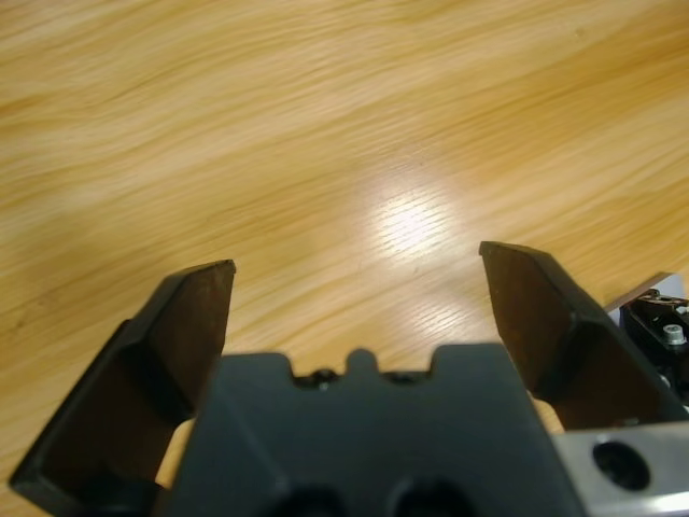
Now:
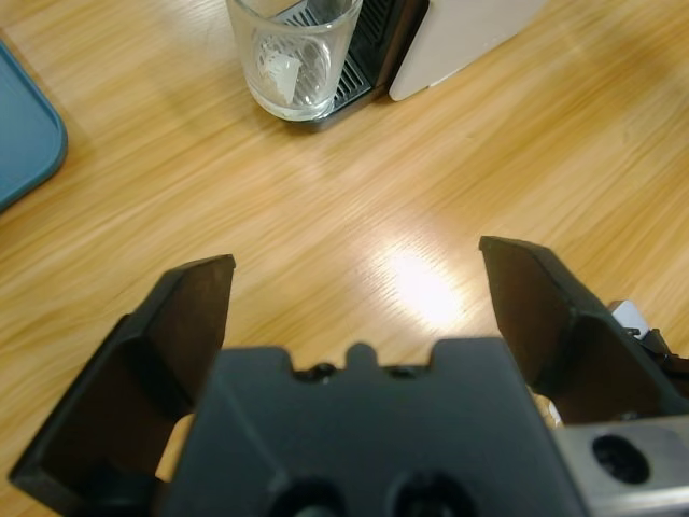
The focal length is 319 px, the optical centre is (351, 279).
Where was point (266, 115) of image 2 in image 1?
out of view
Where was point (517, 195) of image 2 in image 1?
[608, 121]
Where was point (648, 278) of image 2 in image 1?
out of view
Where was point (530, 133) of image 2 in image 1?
[641, 54]
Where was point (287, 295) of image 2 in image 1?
[323, 158]
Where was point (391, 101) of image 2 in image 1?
out of view
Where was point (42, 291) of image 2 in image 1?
[29, 67]
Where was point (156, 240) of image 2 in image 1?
[178, 38]
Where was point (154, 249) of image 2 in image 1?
[173, 49]
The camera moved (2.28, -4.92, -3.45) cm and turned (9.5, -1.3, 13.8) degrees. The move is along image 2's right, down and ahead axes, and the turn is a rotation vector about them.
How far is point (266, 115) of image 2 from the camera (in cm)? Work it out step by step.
Match in image 1: out of view, so can't triangulate
Depth by eye ~ 25.4 cm
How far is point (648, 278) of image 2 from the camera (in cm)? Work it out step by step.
Match in image 1: out of view, so can't triangulate
Depth by eye ~ 32.4 cm
